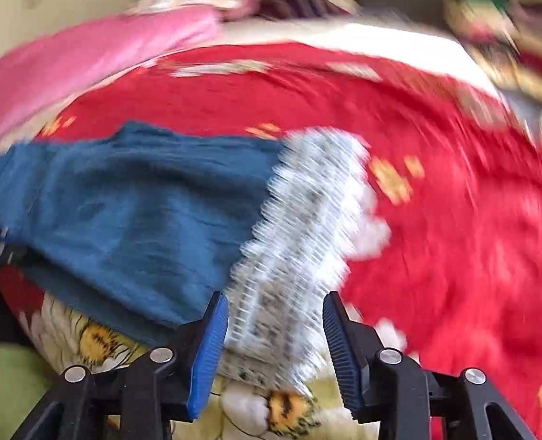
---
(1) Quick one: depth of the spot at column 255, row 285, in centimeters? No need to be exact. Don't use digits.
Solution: nineteen centimetres
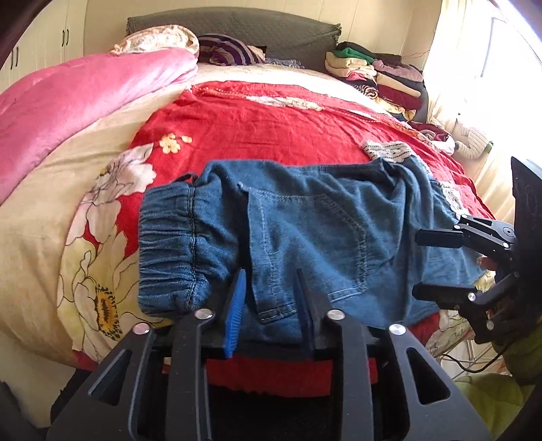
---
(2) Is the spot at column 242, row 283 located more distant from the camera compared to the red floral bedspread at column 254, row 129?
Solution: no
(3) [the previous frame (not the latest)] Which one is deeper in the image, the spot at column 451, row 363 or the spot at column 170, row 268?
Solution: the spot at column 170, row 268
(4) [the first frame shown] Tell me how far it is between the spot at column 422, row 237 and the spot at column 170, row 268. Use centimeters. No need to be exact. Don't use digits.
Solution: nineteen centimetres
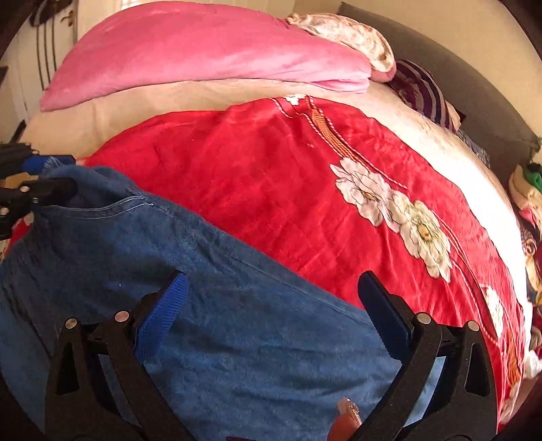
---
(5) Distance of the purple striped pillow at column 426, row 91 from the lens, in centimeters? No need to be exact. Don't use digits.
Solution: seventy-eight centimetres
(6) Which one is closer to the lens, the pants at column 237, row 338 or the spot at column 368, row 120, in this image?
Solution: the pants at column 237, row 338
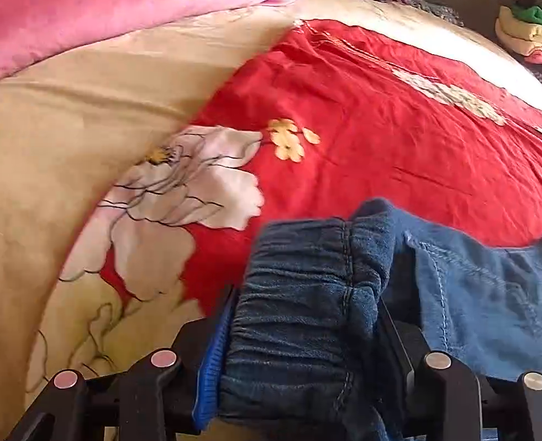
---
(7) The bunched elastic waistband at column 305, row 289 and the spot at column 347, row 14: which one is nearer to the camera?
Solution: the bunched elastic waistband at column 305, row 289
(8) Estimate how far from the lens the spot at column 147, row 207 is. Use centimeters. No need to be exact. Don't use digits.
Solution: nineteen centimetres
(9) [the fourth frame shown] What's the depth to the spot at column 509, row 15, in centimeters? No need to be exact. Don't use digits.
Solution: one hundred thirty-three centimetres
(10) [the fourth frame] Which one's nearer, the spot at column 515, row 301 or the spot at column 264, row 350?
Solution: the spot at column 264, row 350
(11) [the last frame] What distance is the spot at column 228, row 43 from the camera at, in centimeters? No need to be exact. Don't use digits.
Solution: forty-four centimetres
